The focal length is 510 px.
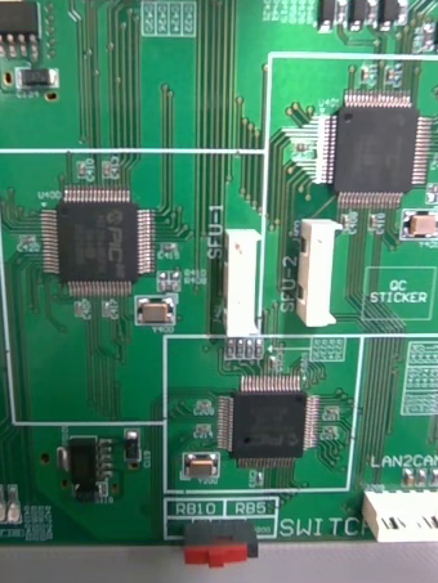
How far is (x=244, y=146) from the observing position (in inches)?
2.37

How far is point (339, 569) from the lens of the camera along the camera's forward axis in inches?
3.07

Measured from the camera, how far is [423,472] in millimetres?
75

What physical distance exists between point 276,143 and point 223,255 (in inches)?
0.59

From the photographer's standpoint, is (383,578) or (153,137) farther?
(383,578)

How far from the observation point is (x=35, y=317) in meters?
0.06

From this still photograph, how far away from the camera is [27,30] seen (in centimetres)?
5.4

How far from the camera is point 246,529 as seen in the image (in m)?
0.07

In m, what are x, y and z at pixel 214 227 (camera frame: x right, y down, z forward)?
(-0.001, -0.008, 0.062)

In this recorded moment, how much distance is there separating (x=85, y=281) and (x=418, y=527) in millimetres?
56

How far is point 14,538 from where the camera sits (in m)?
0.07

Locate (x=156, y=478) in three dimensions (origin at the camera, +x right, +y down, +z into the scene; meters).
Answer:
(-0.009, 0.026, 0.071)

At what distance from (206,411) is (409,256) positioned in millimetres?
33

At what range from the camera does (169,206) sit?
0.06 m

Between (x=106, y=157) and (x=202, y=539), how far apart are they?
0.05 meters

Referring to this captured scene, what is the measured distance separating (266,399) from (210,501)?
18mm

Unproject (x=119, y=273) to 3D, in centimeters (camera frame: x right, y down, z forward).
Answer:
(-1.2, -0.2, 6.2)

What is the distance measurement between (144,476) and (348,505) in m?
0.03

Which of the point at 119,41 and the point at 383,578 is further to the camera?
the point at 383,578

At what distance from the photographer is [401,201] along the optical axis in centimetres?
6.4
